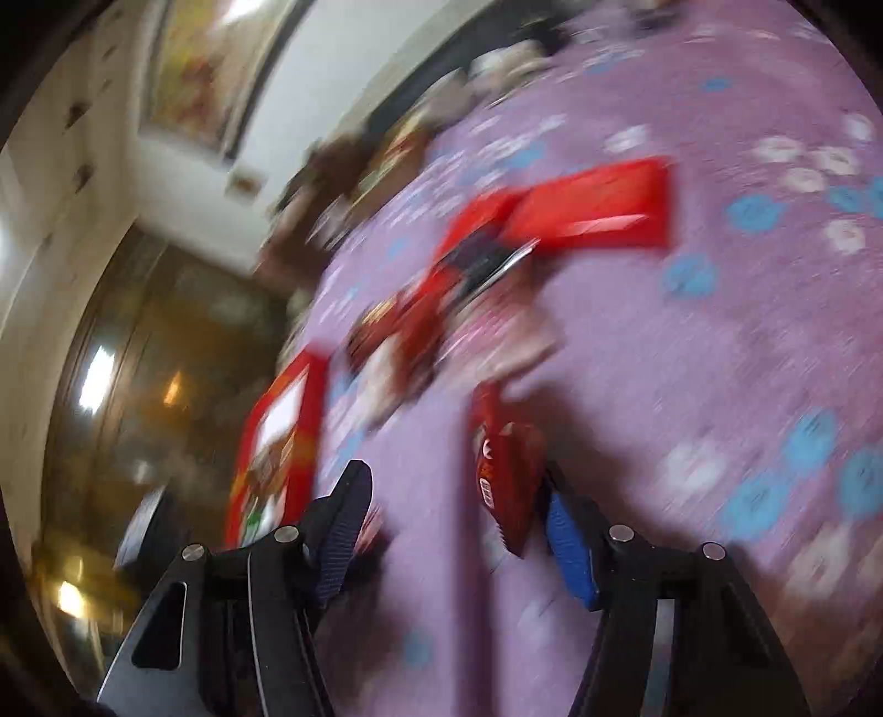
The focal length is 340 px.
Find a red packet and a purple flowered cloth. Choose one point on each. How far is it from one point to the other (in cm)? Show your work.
Red packet: pixel (510, 451), depth ≈ 10.3 cm
Purple flowered cloth: pixel (709, 391), depth ≈ 9.1 cm
Gap across the image ≈ 7.2 cm
Depth gap = 10.3 - 9.1 = 1.2 cm
Distance = √(gap across the image² + depth gap²) = √(7.2² + 1.2²) = 7.3 cm
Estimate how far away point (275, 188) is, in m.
2.039
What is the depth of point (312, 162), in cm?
130.6
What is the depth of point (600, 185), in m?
0.140
